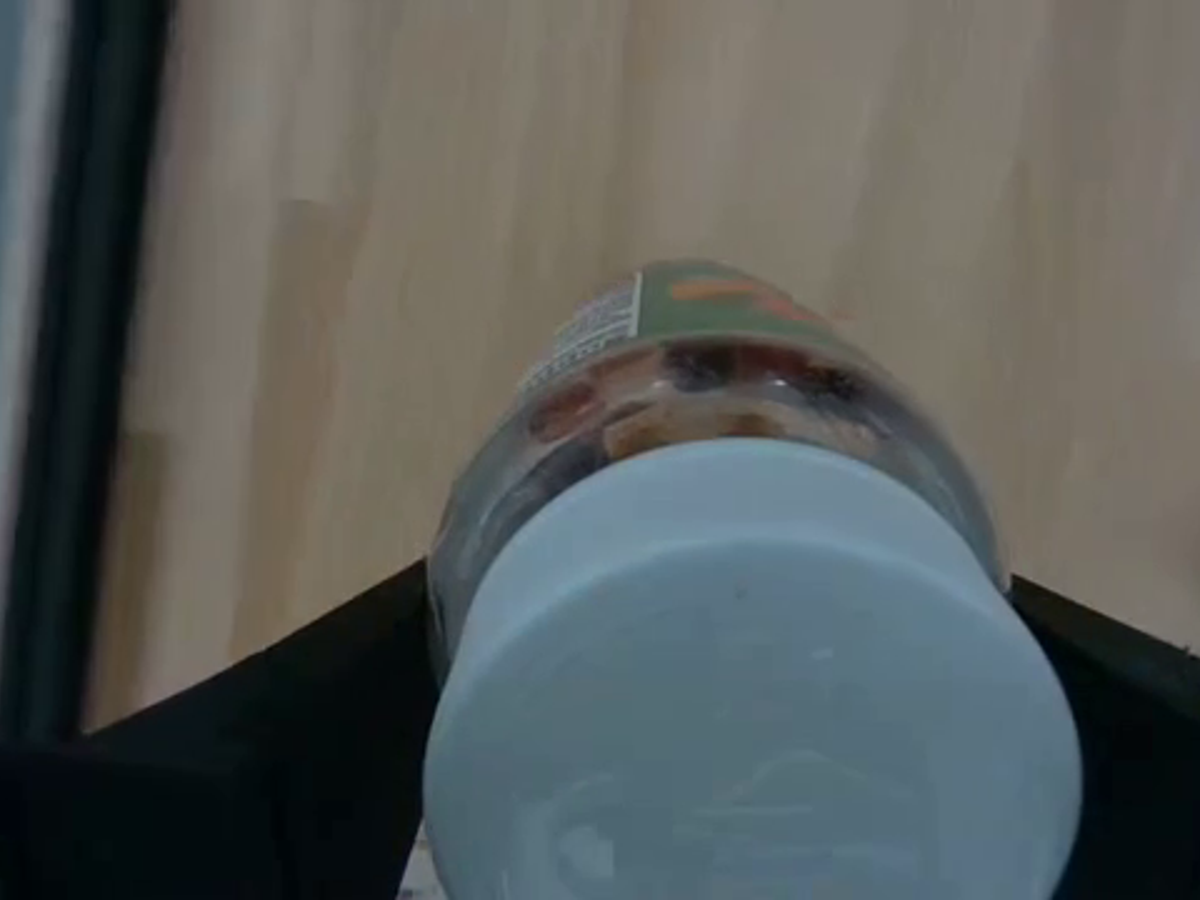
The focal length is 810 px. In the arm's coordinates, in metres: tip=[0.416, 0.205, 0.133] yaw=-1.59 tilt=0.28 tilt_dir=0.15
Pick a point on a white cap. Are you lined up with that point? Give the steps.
White cap: at (758, 713)
Where the gripper would land: (713, 598)
Gap right in the image ≈ 0.001 m
Gap up in the image ≈ 0.004 m
Image right, in the arm's axes = (cos(yaw), sin(yaw)) = (cos(-1.59), sin(-1.59)) = (-0.019, -1.000)
Image up, in the arm's axes = (-sin(yaw), cos(yaw)) = (1.000, -0.019)
Move = gap right × image right + gap up × image up = 0.001 × (-0.019, -1.000) + 0.004 × (1.000, -0.019) = (0.004, -0.001) m
Target = tip + move = (0.416, 0.205) + (0.004, -0.001) = (0.420, 0.204) m
Distance to move = √(0.004² + (-0.001)²) = 0.004 m
Lined up (within 0.02 m)? 0.004 < 0.02, so yes
